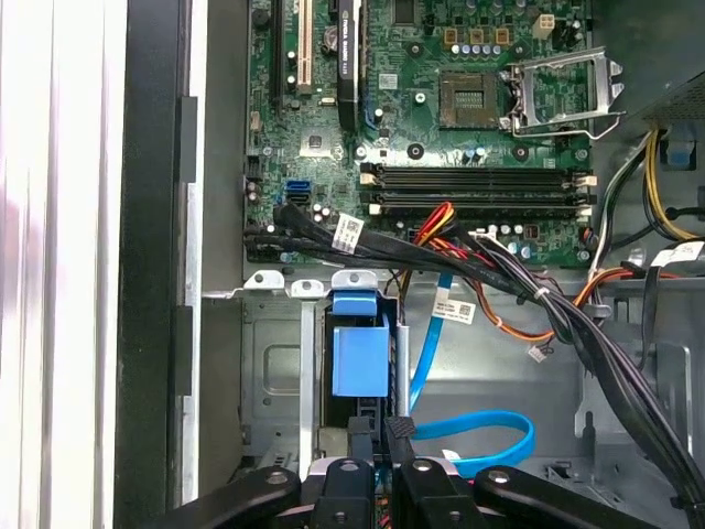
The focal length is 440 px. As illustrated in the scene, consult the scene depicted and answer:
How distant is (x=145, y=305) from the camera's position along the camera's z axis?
0.492ft

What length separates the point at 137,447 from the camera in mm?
148

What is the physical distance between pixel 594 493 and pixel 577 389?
0.069 meters

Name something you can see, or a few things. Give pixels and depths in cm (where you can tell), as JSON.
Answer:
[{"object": "blue wire", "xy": [474, 420]}, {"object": "motherboard", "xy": [441, 122], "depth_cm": 30.9}]

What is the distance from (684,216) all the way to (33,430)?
506 mm

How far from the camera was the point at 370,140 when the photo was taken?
311 mm

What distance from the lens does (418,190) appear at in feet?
0.993

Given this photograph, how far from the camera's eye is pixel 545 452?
0.317 m

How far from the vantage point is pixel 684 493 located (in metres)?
0.187

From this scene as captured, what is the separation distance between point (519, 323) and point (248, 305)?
197 millimetres

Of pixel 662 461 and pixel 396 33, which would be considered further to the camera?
pixel 396 33

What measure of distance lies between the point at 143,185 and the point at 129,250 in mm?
23

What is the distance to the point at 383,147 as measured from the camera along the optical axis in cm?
31.1

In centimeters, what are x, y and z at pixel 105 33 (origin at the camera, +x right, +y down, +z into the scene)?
(-19.0, -18.3, 33.5)

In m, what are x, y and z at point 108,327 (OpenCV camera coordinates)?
(-0.181, 0.044, 0.326)

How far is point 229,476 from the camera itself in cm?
27.1

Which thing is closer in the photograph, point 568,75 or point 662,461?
point 662,461

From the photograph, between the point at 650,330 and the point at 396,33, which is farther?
the point at 396,33
